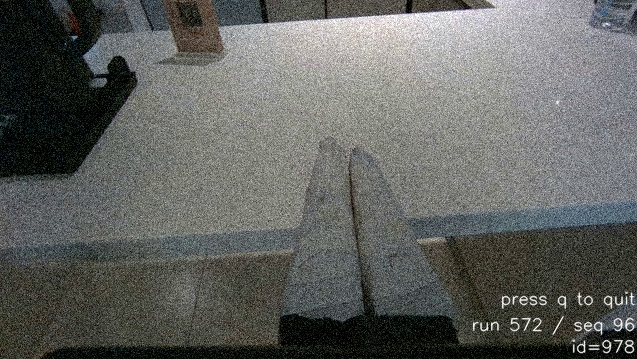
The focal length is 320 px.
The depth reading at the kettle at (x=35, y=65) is 40 cm.
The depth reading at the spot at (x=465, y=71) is 53 cm.
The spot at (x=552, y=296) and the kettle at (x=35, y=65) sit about 102 cm from each other.
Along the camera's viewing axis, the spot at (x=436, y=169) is 37 cm out.
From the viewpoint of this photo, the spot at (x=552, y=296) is 71 cm away.
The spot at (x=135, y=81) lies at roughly 55 cm from the camera.
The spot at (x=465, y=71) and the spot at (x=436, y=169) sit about 26 cm from each other.
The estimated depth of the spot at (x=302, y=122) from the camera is 45 cm.
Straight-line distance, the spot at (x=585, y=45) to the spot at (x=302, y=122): 55 cm.
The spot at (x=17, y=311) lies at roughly 105 cm from the camera.
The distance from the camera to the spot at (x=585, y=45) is 57 cm.
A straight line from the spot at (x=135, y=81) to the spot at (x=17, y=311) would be 103 cm long.
